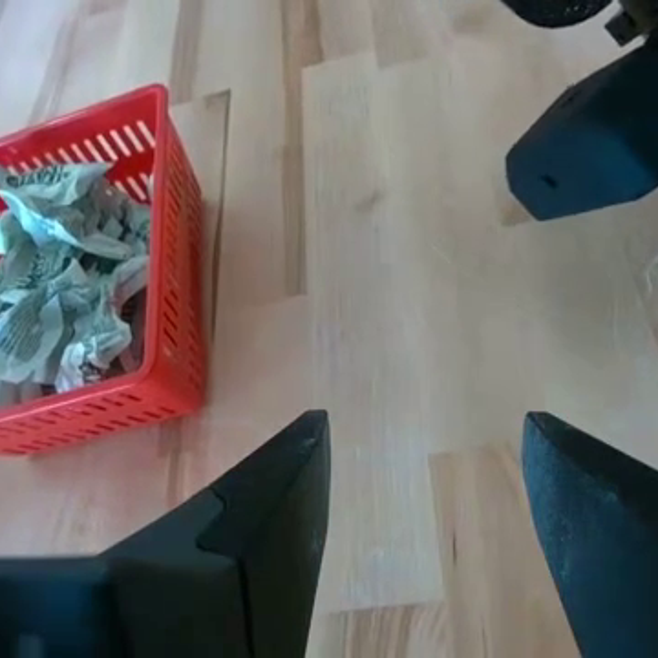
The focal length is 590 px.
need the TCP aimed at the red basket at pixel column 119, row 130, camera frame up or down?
Up.
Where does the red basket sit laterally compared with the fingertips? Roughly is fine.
Left 130 millimeters.
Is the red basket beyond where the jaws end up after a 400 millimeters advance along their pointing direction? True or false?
False.
